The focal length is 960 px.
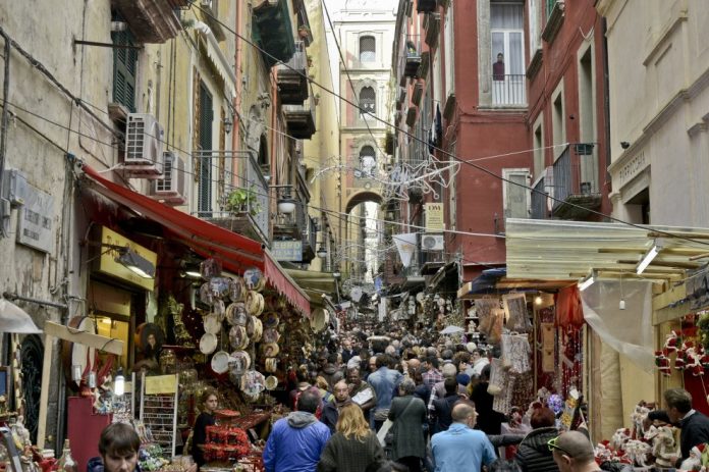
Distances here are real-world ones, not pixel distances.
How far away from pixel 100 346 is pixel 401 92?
42231 millimetres

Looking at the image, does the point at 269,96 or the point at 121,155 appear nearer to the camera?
the point at 121,155

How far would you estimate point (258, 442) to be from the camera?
11.5 metres

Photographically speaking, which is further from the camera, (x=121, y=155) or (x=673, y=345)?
(x=121, y=155)

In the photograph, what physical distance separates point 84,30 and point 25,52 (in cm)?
188

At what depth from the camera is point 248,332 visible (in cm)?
1207

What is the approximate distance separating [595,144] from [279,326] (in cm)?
587

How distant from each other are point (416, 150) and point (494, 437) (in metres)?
30.0

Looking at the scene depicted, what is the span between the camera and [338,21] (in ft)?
251

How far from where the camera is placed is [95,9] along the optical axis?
10.3 m

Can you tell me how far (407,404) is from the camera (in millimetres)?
10820

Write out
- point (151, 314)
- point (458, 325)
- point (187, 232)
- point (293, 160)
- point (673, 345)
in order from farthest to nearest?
point (293, 160) > point (458, 325) > point (151, 314) > point (187, 232) > point (673, 345)

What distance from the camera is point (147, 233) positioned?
38.8ft

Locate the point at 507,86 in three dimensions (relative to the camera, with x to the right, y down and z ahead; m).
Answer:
(3.87, -3.78, 24.31)

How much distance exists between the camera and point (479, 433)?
7.94 m

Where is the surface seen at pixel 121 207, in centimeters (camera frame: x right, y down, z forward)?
(-267, -33, 1104)

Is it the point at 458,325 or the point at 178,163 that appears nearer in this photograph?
the point at 178,163

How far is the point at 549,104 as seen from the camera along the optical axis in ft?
63.9

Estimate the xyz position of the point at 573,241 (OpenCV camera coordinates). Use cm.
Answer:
(230, 5, 1015)

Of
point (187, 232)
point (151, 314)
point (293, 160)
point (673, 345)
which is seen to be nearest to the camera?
point (673, 345)

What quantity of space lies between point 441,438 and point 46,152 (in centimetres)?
428

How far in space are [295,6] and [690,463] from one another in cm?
3030

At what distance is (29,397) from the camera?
8109mm
